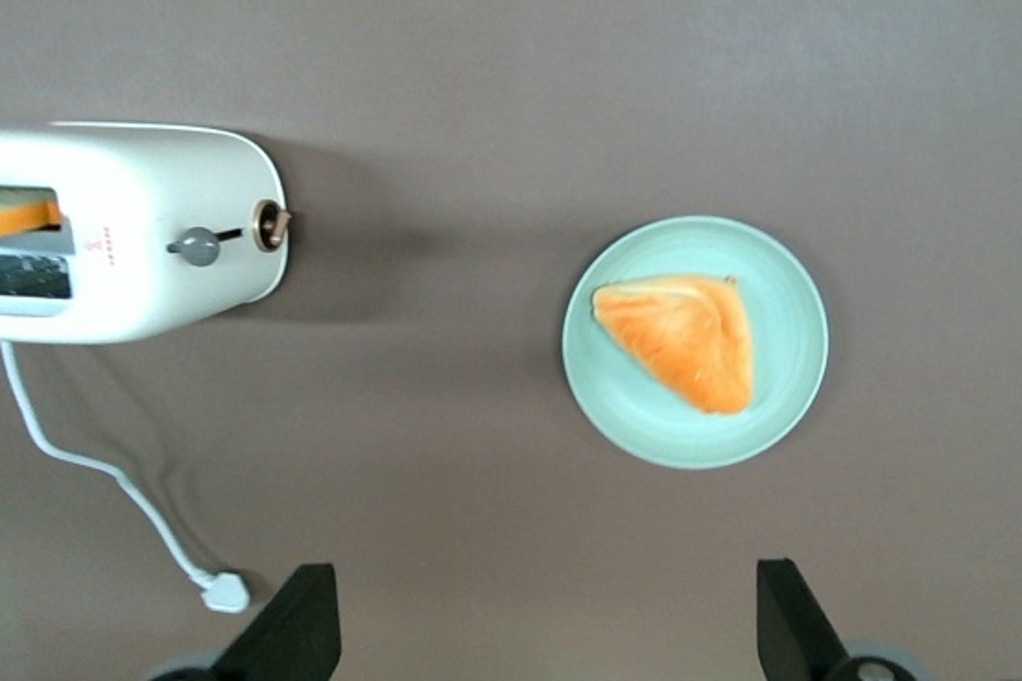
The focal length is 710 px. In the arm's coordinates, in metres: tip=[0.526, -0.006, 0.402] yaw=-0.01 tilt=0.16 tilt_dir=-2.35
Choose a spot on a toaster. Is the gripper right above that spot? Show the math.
Toaster: at (141, 229)
Where the gripper would land: (648, 253)
Offset right in the picture: about -0.289 m
Offset up in the picture: about 0.041 m
Picture right, in the arm's axes = (cos(yaw), sin(yaw)) = (cos(-0.01), sin(-0.01)) = (1.000, -0.010)
Picture up, in the arm's axes = (-sin(yaw), cos(yaw)) = (0.010, 1.000)
Move = offset right * picture right + offset up * picture up = -0.289 * (1.000, -0.010) + 0.041 * (0.010, 1.000) = (-0.289, 0.044) m
Goal = tip + move = (0.526, -0.006) + (-0.289, 0.044) = (0.237, 0.038) m
Distance to move = sqrt((-0.289)^2 + 0.044^2) = 0.292 m
Lined up (within 0.02 m)? 0.292 >= 0.02, so no
